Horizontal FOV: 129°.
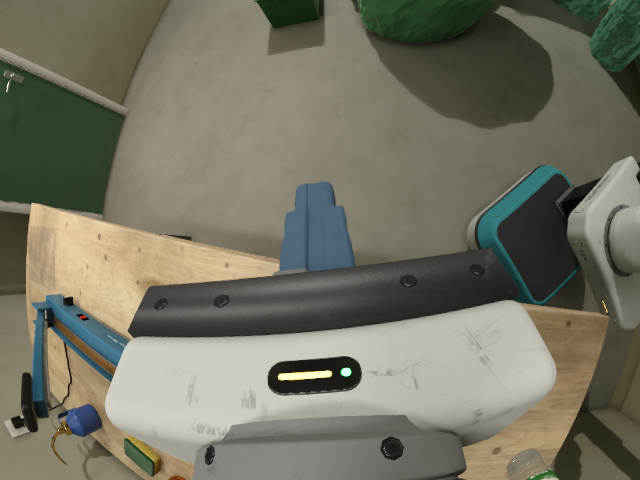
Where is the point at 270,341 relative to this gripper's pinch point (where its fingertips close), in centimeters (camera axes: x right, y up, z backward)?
(-0.9, -4.7, 10.1)

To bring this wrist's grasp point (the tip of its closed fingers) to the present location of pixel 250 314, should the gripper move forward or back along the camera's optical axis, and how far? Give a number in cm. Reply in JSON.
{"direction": "back", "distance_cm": 9.3}

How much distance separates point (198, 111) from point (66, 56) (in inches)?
46.35

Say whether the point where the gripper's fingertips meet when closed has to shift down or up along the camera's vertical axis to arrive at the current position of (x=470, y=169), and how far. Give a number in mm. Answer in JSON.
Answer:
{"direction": "up", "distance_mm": 294}

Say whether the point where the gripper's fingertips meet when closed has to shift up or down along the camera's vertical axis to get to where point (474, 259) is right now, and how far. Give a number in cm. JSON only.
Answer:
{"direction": "down", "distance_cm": 3.0}

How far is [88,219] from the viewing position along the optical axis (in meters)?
0.50

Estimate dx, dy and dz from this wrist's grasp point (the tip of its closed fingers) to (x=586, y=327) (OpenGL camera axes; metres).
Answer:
(0.380, -0.148, -0.102)

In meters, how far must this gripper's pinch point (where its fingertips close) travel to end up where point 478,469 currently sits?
0.47

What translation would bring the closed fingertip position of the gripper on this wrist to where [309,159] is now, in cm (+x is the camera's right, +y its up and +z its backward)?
(-4.8, 36.0, -115.9)

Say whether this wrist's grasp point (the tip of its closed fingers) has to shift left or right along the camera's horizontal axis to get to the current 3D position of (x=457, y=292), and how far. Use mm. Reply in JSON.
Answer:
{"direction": "right", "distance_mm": 37}

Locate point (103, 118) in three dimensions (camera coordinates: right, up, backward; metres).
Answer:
(-1.580, 0.886, -1.523)

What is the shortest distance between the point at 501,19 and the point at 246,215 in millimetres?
1893

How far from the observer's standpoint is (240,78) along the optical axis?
4.758ft

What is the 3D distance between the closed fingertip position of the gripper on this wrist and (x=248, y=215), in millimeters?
1278

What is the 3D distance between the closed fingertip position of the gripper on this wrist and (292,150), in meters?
1.26

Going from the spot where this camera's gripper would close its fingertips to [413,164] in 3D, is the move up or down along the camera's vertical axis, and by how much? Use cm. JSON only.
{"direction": "up", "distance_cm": 31.5}

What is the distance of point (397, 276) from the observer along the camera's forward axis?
73 millimetres

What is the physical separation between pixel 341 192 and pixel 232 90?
918mm

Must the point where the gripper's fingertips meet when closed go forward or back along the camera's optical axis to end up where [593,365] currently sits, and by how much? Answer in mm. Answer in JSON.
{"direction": "forward", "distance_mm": 91}

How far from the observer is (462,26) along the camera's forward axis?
1009mm
